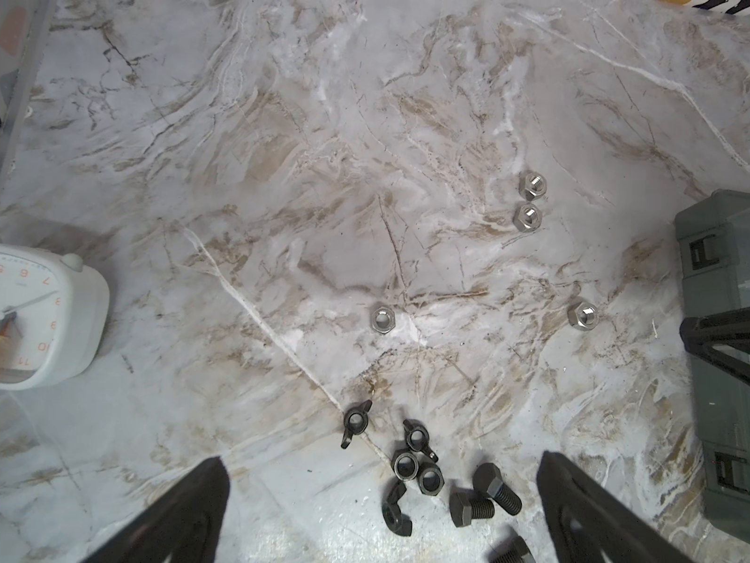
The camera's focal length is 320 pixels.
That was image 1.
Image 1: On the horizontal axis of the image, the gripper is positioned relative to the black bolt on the left.
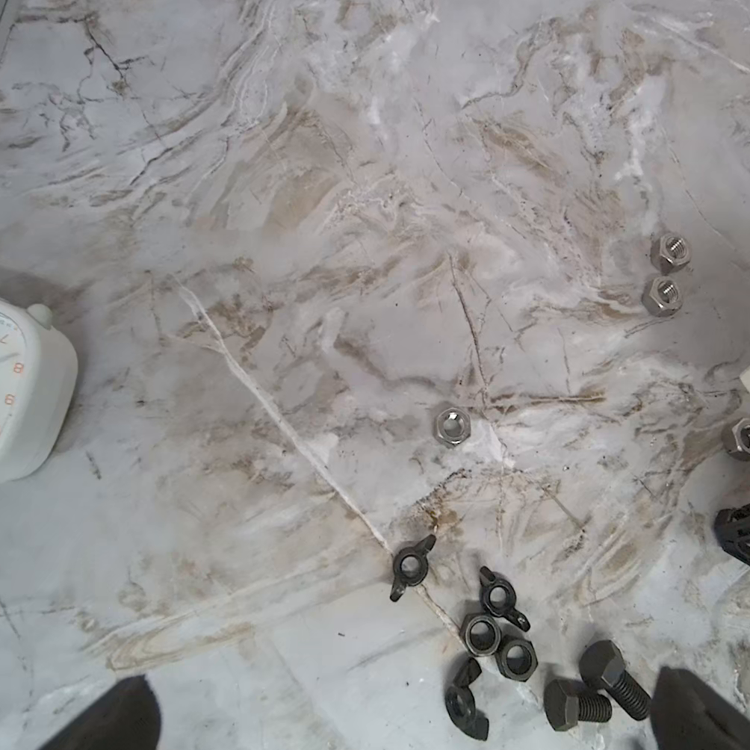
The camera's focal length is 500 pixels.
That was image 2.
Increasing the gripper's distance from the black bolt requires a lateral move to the left.
